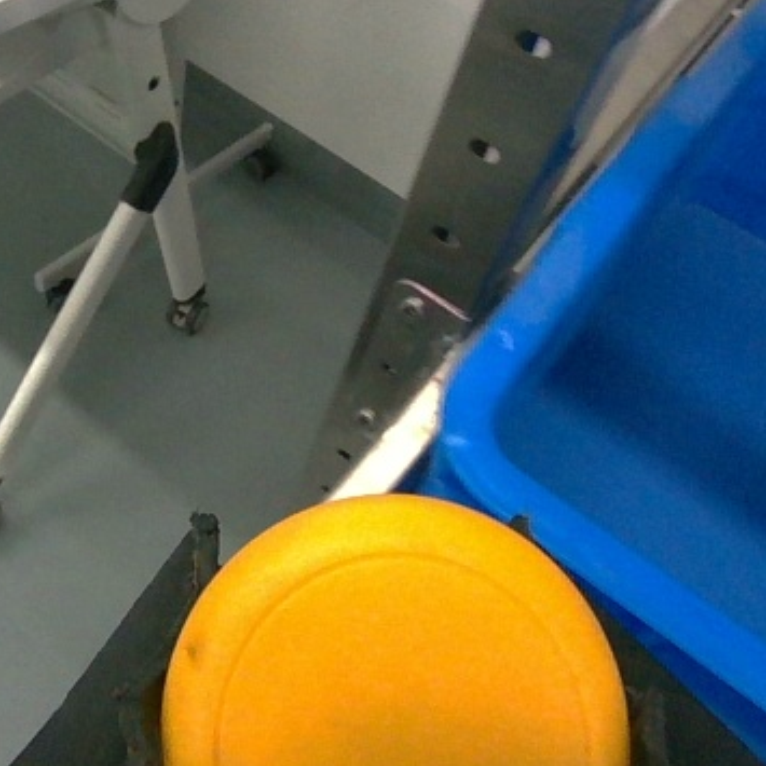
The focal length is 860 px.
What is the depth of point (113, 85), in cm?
90.1
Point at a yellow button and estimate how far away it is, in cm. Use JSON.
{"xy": [395, 676], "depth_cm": 6.8}
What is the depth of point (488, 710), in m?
0.067
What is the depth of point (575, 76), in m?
0.295
